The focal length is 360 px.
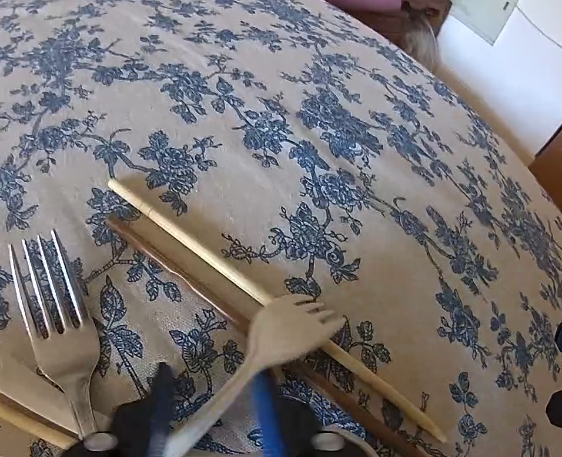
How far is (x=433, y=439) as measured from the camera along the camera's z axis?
0.131 meters

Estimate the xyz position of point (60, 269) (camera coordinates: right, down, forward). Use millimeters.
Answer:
(-90, 15, 129)

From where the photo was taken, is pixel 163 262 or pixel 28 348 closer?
pixel 28 348

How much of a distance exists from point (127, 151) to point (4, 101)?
0.359ft

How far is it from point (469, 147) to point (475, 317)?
0.162 m

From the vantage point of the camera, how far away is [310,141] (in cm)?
21.1

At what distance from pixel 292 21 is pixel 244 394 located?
33.8cm

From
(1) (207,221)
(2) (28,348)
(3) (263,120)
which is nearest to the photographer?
(2) (28,348)

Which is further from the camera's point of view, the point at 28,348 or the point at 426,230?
the point at 426,230

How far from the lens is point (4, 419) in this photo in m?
0.089

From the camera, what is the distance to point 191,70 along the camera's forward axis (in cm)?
22.8

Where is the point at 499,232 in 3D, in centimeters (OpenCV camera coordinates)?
(15.6, -0.4, 22.3)

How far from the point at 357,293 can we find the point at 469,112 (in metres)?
0.269

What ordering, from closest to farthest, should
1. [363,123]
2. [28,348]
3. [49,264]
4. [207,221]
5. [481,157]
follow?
1. [28,348]
2. [49,264]
3. [207,221]
4. [363,123]
5. [481,157]

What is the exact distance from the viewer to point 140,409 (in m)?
0.084

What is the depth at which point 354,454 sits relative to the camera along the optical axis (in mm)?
72

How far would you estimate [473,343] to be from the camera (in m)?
0.164

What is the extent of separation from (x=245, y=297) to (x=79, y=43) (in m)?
0.243

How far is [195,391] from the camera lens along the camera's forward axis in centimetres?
11.8

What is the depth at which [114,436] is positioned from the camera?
7.1 cm

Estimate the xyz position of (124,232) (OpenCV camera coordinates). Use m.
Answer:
(-0.066, 0.001, 0.145)

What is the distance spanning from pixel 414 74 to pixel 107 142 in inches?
11.46

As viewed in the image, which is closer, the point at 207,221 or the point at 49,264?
the point at 49,264
